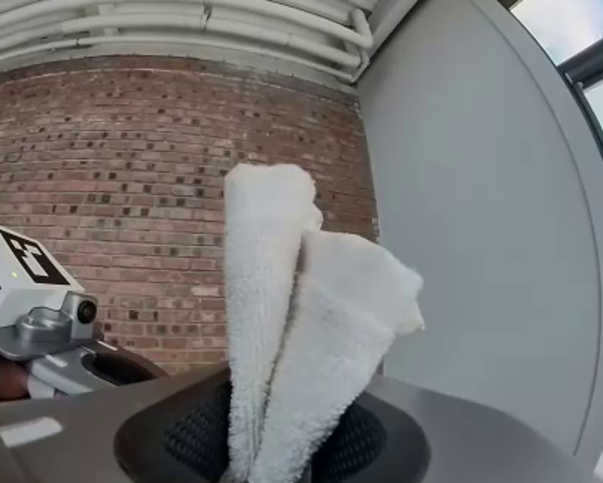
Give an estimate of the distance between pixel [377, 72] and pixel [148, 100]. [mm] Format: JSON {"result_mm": 1531}
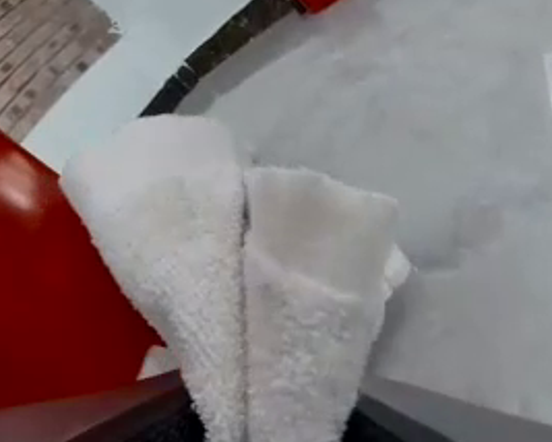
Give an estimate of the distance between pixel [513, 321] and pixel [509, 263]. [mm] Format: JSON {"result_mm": 26}
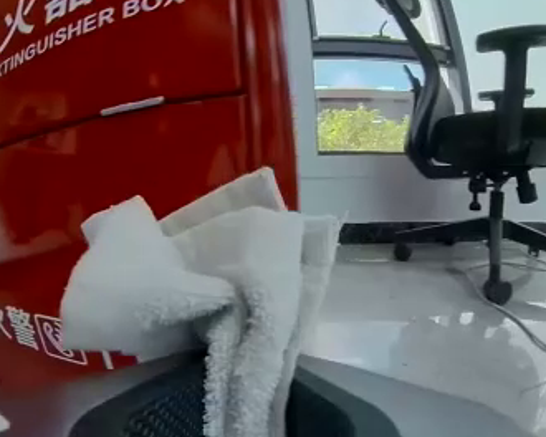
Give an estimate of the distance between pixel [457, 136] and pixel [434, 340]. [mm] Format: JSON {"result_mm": 515}
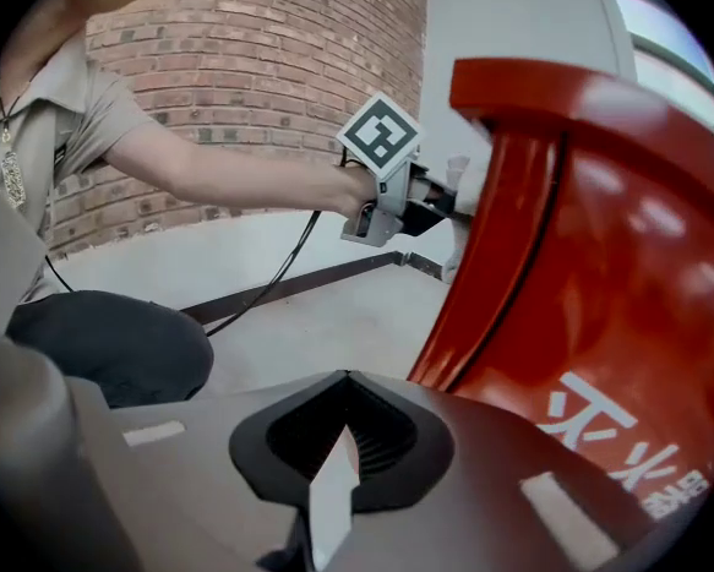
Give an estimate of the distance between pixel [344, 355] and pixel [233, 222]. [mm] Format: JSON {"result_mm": 575}
